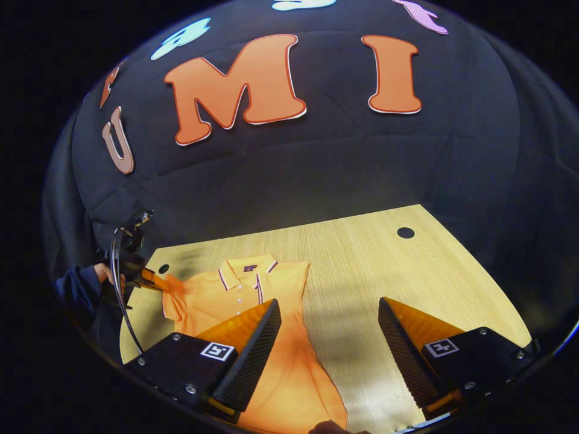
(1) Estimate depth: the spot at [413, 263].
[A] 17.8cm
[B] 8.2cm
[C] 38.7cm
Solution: [C]
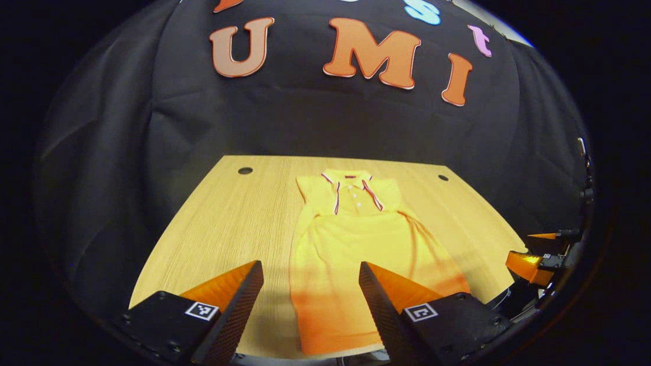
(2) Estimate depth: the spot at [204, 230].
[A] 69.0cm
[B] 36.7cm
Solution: [B]
